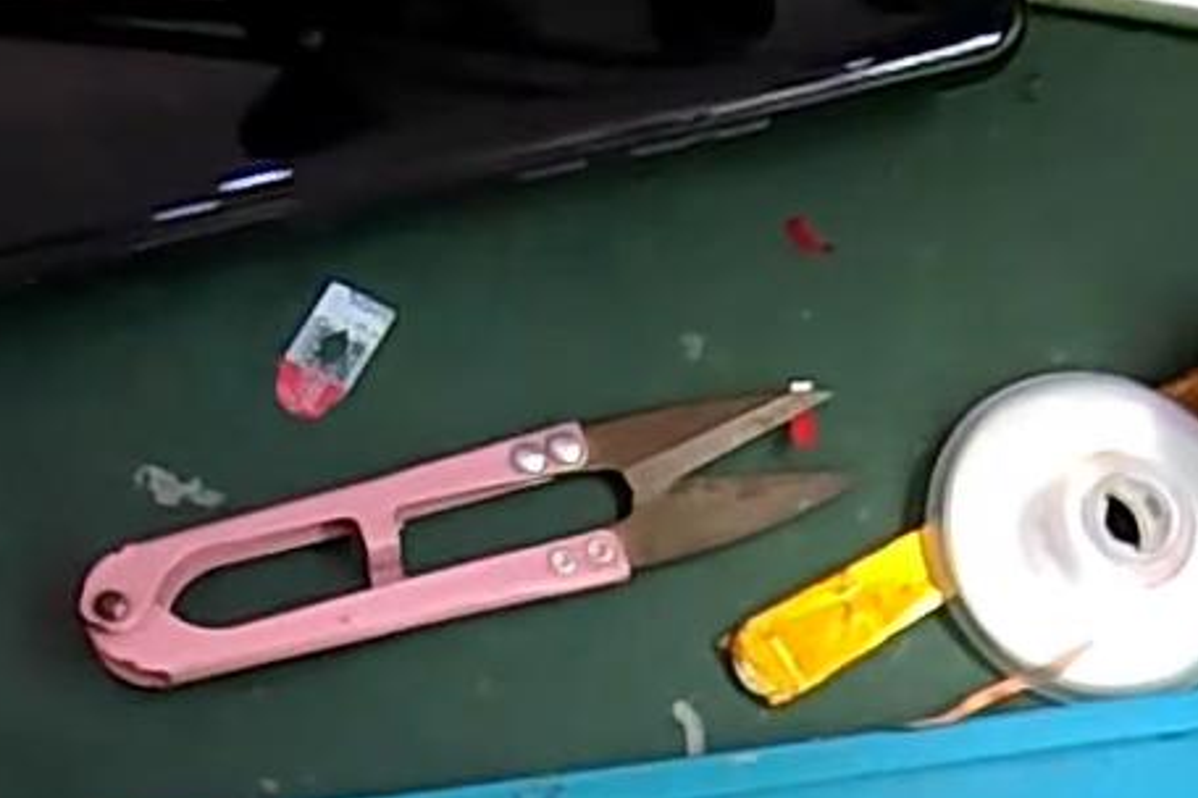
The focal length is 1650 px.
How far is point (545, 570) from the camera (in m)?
0.21
